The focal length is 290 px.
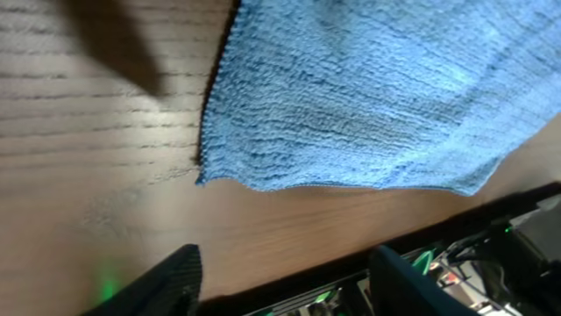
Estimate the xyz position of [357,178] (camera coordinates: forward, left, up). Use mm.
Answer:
(191, -50, -13)

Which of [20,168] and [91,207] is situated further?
[91,207]

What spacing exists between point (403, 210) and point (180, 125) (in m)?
0.25

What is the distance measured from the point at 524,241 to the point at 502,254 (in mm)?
33

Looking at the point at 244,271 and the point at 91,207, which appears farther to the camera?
the point at 244,271

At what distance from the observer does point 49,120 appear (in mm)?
91

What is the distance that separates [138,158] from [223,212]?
0.215 feet

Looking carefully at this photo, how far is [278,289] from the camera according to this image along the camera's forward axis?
0.30 m

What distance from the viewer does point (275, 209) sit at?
18.8cm

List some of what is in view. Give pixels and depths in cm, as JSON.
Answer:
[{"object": "cloth", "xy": [377, 96], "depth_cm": 14.4}]

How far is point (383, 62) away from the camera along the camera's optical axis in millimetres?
130

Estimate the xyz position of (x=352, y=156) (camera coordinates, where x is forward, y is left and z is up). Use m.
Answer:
(0.161, -0.039, 0.001)

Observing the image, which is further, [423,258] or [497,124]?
[423,258]

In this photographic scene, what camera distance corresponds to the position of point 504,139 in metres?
0.24

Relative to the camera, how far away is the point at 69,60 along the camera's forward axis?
0.266ft

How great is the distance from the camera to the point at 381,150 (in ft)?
0.55

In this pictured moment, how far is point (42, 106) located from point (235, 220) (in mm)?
116

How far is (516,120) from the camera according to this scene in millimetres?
226
